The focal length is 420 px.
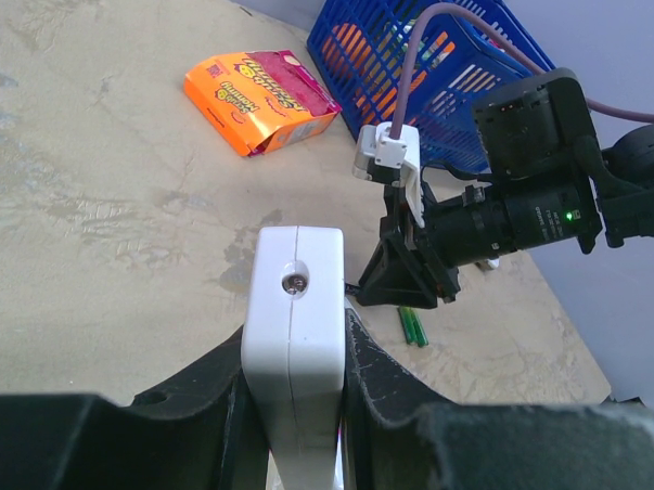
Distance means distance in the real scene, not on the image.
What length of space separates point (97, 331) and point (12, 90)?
0.20 metres

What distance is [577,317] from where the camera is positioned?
0.74m

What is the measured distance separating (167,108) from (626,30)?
2.378 feet

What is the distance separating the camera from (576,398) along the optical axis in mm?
582

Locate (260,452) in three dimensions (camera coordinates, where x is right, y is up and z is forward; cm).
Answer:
(-1.6, -5.1, 10.3)

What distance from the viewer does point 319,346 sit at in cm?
7.7

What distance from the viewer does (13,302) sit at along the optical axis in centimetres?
24.6

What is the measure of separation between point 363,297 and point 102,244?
227mm

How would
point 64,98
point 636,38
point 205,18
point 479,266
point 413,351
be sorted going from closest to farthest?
point 64,98
point 413,351
point 205,18
point 479,266
point 636,38

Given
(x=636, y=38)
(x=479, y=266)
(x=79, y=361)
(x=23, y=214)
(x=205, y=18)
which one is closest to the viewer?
(x=79, y=361)

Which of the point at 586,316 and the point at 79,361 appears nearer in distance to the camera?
the point at 79,361

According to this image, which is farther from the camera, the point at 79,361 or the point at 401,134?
the point at 401,134

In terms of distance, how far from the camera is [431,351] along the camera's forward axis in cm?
44.9

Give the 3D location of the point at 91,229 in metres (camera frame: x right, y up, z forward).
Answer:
(-0.166, 0.011, 0.298)

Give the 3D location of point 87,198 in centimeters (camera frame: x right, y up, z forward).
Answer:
(-17.5, 3.4, 30.8)

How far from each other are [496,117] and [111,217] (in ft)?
0.92

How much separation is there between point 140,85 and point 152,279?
0.684 ft

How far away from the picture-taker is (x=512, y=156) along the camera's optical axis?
28.4 centimetres

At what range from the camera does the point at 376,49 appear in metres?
0.55

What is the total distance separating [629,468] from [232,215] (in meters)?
0.37

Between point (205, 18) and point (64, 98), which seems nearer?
point (64, 98)

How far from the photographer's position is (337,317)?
8.0cm

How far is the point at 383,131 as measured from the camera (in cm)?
30.3
